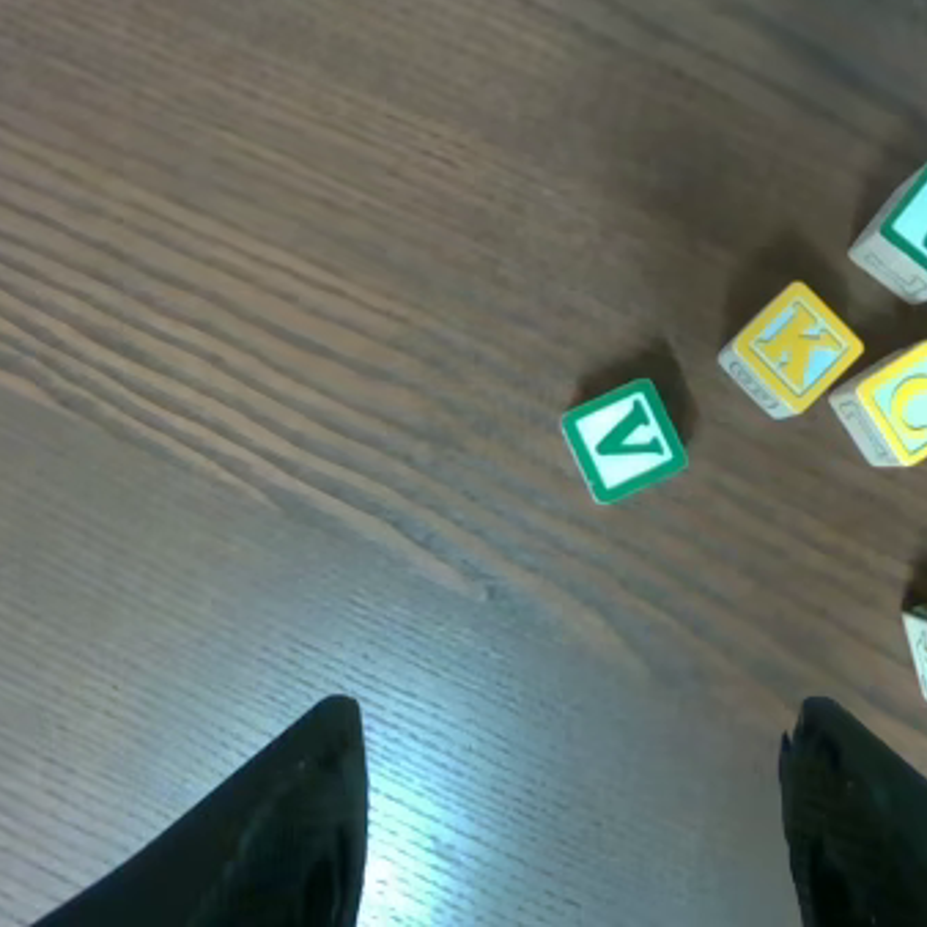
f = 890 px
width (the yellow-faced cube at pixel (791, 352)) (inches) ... 1.3
